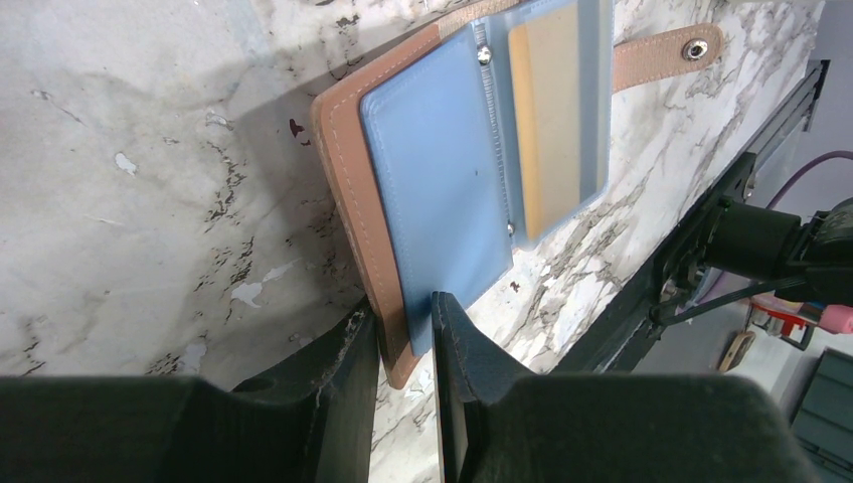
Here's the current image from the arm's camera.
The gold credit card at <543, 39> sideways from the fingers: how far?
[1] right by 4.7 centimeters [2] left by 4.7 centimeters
[1] right by 4.7 centimeters
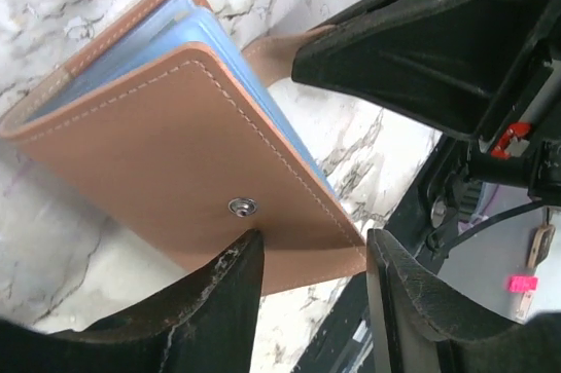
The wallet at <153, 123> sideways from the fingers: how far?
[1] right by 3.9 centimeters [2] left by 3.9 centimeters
[2] left by 3.9 centimeters
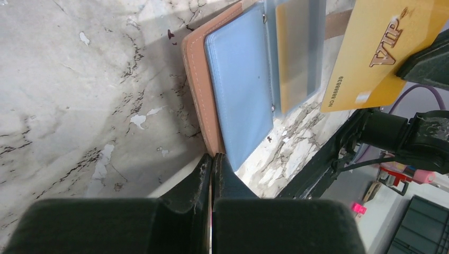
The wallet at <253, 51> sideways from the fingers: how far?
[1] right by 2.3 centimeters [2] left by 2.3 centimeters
[1] right by 2.3 centimeters
